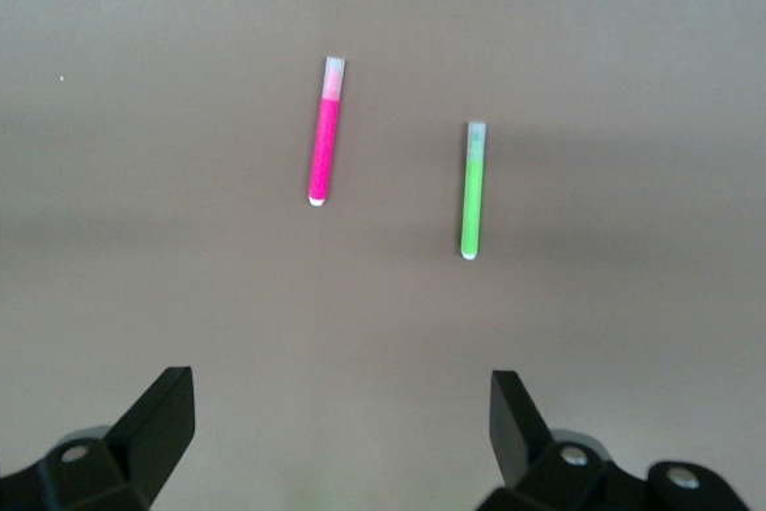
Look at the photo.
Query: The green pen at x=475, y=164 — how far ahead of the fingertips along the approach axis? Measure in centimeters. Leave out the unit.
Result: 30.9
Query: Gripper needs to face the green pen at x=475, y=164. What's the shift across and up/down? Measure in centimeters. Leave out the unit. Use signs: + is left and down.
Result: (-10.0, -5.7)
